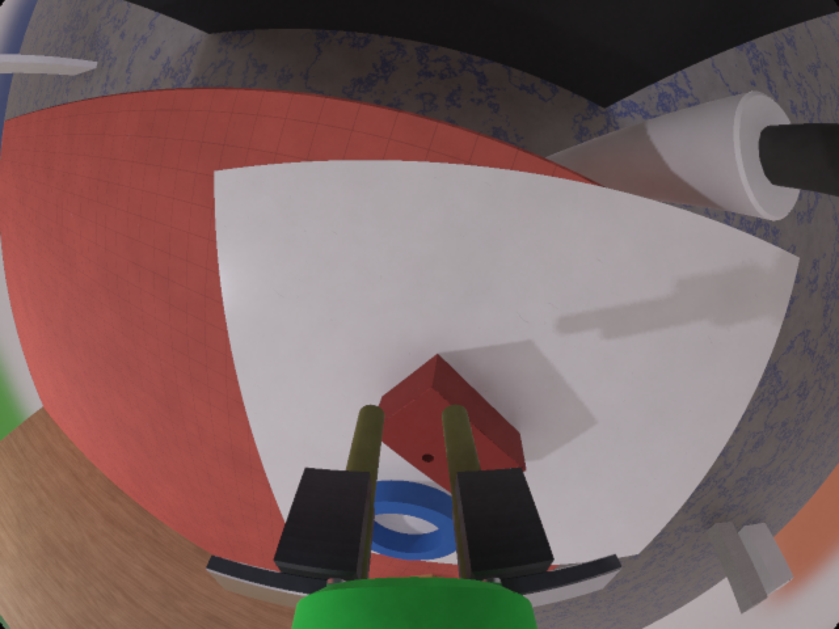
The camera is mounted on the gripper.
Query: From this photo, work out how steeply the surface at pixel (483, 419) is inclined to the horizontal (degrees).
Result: 90
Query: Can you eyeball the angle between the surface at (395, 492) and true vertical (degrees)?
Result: 0
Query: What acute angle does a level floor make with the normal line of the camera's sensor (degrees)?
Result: 68
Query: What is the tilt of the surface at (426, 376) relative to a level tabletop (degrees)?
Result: 90
